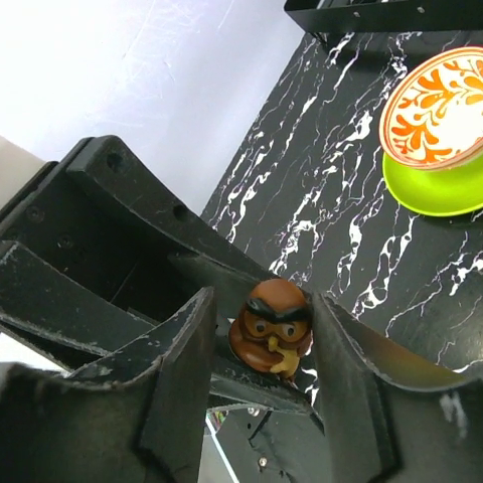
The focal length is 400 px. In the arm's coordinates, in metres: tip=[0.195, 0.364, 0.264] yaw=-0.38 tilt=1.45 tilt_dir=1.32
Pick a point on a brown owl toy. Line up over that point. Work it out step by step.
Brown owl toy: at (274, 320)
Spot straight below the gripper: (262, 297)
Gap right in the image ~ 0.008 m
Gap up in the image ~ -0.013 m
Image right, in the arm's axes = (cos(yaw), sin(yaw)) = (cos(-0.38), sin(-0.38)) = (0.929, -0.371)
Image up, in the arm's axes = (-sin(yaw), cos(yaw)) = (0.371, 0.929)
Move = gap right * image right + gap up * image up = 0.008 * (0.929, -0.371) + (-0.013) * (0.371, 0.929) = (0.003, -0.015) m
New position = tip + move = (0.195, 0.364) + (0.003, -0.015) = (0.198, 0.349) m
Distance to move = sqrt(0.003**2 + (-0.015)**2) = 0.015 m
Lined up already (within 0.02 m)? 0.015 < 0.02, so yes
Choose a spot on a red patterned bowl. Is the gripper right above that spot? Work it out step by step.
Red patterned bowl: at (450, 106)
Spot straight below the gripper: (262, 297)
Gap right in the image ~ 0.038 m
Gap up in the image ~ 0.247 m
Image right, in the arm's axes = (cos(yaw), sin(yaw)) = (cos(-0.38), sin(-0.38)) = (0.929, -0.371)
Image up, in the arm's axes = (-sin(yaw), cos(yaw)) = (0.371, 0.929)
Move = gap right * image right + gap up * image up = 0.038 * (0.929, -0.371) + 0.247 * (0.371, 0.929) = (0.127, 0.215) m
New position = tip + move = (0.195, 0.364) + (0.127, 0.215) = (0.322, 0.579) m
Distance to move = sqrt(0.127**2 + 0.215**2) = 0.250 m
Lined up (within 0.02 m)? 0.250 >= 0.02, so no
